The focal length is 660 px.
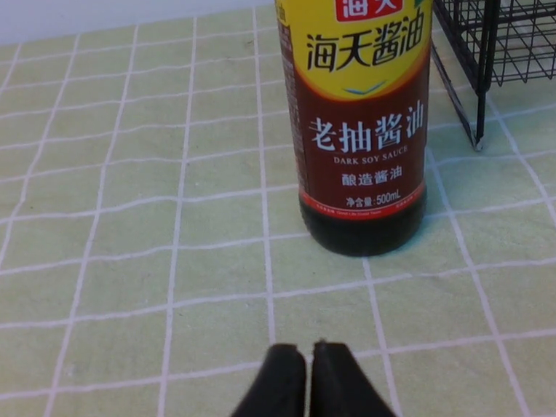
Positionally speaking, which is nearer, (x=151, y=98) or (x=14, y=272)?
(x=14, y=272)

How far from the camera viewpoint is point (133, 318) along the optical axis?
0.314 meters

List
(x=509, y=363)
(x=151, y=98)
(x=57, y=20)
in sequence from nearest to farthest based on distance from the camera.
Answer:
1. (x=509, y=363)
2. (x=151, y=98)
3. (x=57, y=20)

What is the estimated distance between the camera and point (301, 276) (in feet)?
1.058

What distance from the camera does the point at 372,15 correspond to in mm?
238

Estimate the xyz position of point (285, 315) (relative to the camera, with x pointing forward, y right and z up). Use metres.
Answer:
(0.305, 0.004, -0.050)

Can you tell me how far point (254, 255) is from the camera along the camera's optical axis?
1.109 feet

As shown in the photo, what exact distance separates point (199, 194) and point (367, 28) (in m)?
0.170

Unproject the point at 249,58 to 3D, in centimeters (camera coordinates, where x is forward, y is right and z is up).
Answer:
(49.8, -2.1, 11.3)

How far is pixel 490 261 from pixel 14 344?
0.752 feet

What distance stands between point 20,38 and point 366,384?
1.771 ft

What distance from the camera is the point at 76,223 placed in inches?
14.69

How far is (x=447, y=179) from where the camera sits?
1.199 feet

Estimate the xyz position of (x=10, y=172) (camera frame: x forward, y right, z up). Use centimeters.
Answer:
(41.7, -16.7, 2.2)

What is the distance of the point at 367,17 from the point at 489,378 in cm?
15.2

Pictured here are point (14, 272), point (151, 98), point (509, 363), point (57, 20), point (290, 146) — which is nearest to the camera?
point (509, 363)

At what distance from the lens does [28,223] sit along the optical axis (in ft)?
1.239

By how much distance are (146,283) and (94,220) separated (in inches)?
2.52

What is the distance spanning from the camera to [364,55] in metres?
0.250

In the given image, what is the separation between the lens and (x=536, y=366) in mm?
269

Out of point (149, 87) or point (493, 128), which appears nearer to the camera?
point (493, 128)

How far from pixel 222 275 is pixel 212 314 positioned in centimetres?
2.6

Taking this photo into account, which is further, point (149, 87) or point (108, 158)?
point (149, 87)
